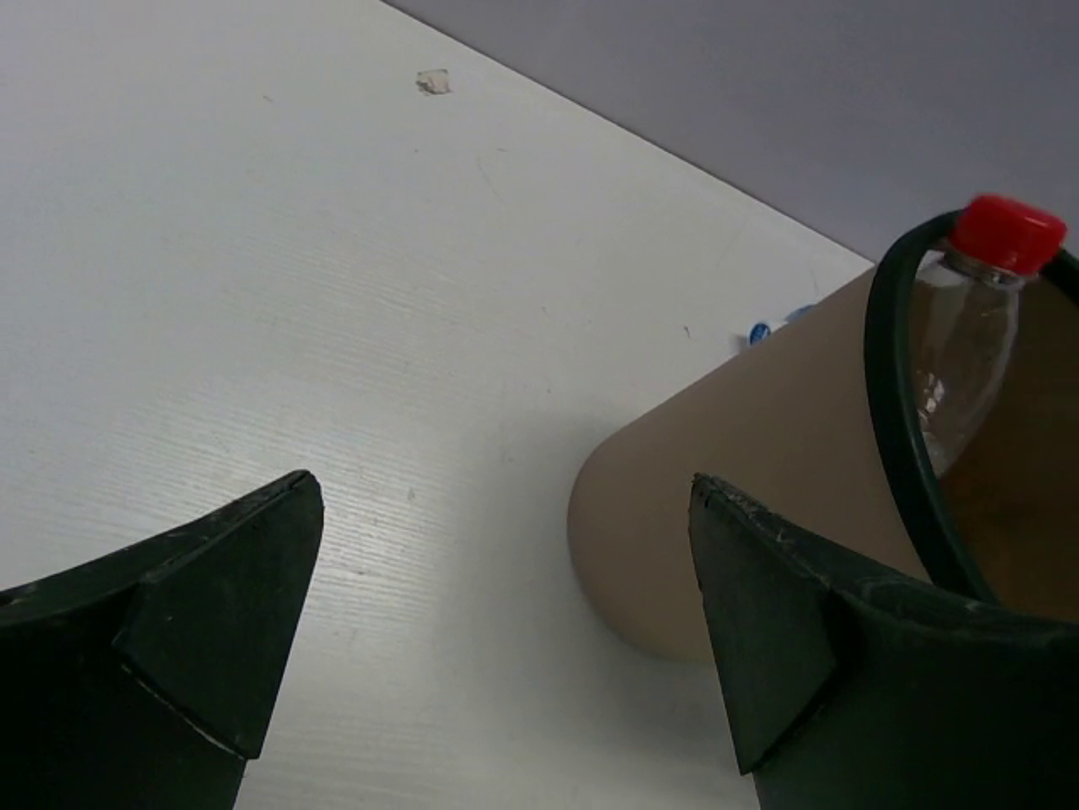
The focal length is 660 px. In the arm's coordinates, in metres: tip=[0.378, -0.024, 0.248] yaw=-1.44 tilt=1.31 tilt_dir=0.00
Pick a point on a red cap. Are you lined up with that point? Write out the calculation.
Red cap: at (1002, 232)
Going straight down, the gripper lands at: (313, 598)
Offset right in the picture ≈ 0.168 m
Offset up in the picture ≈ 0.102 m
Picture right, in the arm's axes = (cos(yaw), sin(yaw)) = (cos(-1.44), sin(-1.44)) = (0.130, -0.991)
Picture up, in the arm's axes = (-sin(yaw), cos(yaw)) = (0.991, 0.130)
Move = offset right * picture right + offset up * picture up = 0.168 * (0.130, -0.991) + 0.102 * (0.991, 0.130) = (0.123, -0.153) m
Goal = tip + move = (0.378, -0.024) + (0.123, -0.153) = (0.501, -0.177) m
Length of the move = sqrt(0.123^2 + (-0.153)^2) = 0.196 m
Lined up (within 0.02 m)? 0.196 >= 0.02, so no
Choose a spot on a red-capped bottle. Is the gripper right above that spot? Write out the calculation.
Red-capped bottle: at (965, 304)
Going straight down, the gripper lands at: (313, 598)
Offset right in the picture ≈ 0.191 m
Offset up in the picture ≈ 0.096 m
Picture right, in the arm's axes = (cos(yaw), sin(yaw)) = (cos(-1.44), sin(-1.44)) = (0.130, -0.991)
Picture up, in the arm's axes = (-sin(yaw), cos(yaw)) = (0.991, 0.130)
Move = offset right * picture right + offset up * picture up = 0.191 * (0.130, -0.991) + 0.096 * (0.991, 0.130) = (0.120, -0.177) m
Goal = tip + move = (0.378, -0.024) + (0.120, -0.177) = (0.498, -0.201) m
Length of the move = sqrt(0.120^2 + (-0.177)^2) = 0.214 m
Lined up (within 0.02 m)? 0.214 >= 0.02, so no
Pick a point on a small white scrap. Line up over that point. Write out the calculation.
Small white scrap: at (432, 83)
Going straight down, the gripper lands at: (313, 598)
Offset right in the picture ≈ 0.035 m
Offset up in the picture ≈ 0.365 m
Picture right, in the arm's axes = (cos(yaw), sin(yaw)) = (cos(-1.44), sin(-1.44)) = (0.130, -0.991)
Picture up, in the arm's axes = (-sin(yaw), cos(yaw)) = (0.991, 0.130)
Move = offset right * picture right + offset up * picture up = 0.035 * (0.130, -0.991) + 0.365 * (0.991, 0.130) = (0.366, 0.013) m
Goal = tip + move = (0.378, -0.024) + (0.366, 0.013) = (0.744, -0.011) m
Length of the move = sqrt(0.366^2 + 0.013^2) = 0.366 m
Already lined up (within 0.02 m)? 0.366 >= 0.02, so no
